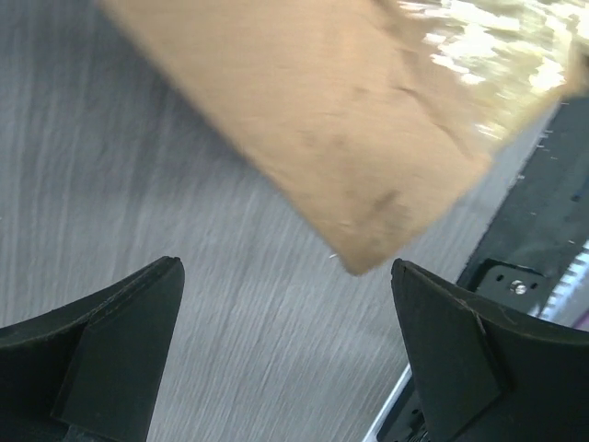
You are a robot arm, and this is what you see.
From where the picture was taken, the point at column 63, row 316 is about 0.086 m away.
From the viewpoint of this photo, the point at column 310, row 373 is 0.272 m away.
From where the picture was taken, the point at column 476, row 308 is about 0.091 m away.
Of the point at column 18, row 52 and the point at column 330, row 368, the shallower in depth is the point at column 18, row 52.
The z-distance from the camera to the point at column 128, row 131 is 0.169 m.
